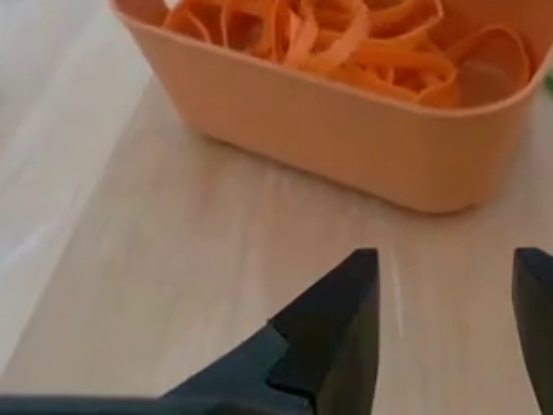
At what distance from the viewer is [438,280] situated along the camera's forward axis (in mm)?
187

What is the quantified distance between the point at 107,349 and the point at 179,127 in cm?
9.8

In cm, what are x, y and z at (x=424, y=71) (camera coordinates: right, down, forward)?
(5.6, -5.2, 21.5)

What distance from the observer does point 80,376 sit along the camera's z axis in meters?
0.191

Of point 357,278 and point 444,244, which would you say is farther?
point 444,244

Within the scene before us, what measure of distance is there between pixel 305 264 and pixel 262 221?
25 millimetres

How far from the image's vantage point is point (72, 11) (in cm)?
32.3

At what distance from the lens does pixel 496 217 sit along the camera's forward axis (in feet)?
0.650

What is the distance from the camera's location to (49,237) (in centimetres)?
22.8

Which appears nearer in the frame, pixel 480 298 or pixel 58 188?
pixel 480 298

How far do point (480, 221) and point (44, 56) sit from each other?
22.2cm

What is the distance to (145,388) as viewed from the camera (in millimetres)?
184

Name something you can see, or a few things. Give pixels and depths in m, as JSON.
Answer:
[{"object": "orange basket", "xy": [352, 69], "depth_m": 0.209}]

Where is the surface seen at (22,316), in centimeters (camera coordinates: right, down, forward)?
(-8.0, 3.5, 20.9)

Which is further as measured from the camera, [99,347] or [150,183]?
[150,183]

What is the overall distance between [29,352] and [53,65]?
14.9 cm

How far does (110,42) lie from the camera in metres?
0.302

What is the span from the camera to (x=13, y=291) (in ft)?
0.707
